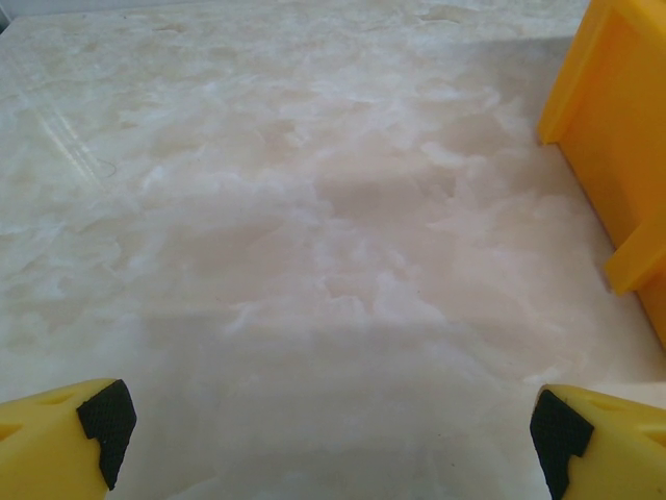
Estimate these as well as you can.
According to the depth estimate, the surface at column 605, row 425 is 2.8 in from the camera.
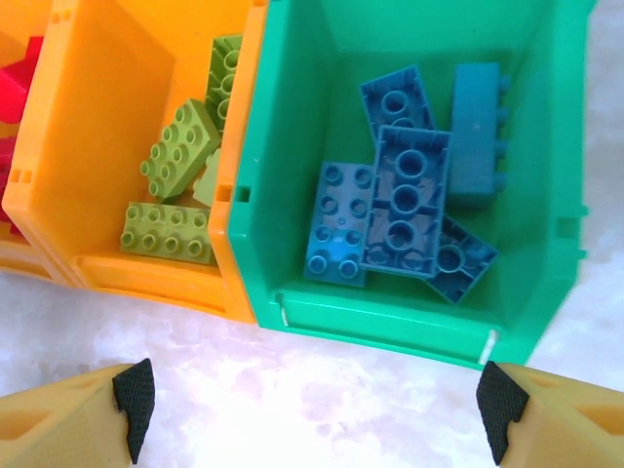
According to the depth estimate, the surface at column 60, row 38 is 7.9 in from the camera.
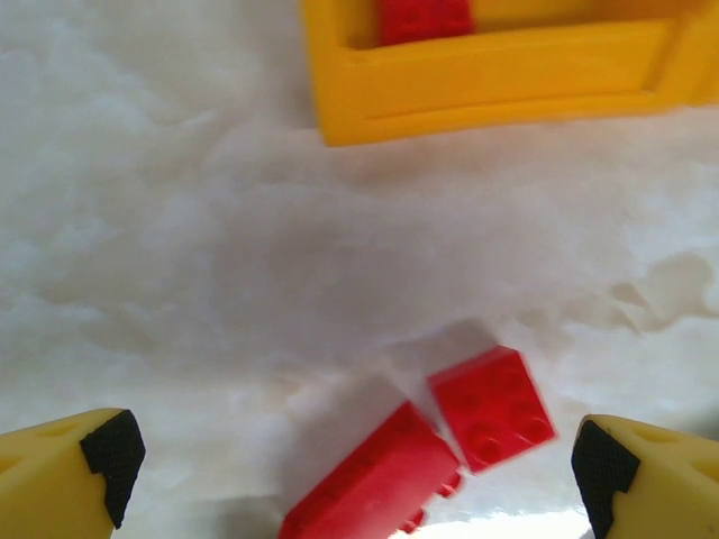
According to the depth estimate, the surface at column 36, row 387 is 6.5 in from the camera.
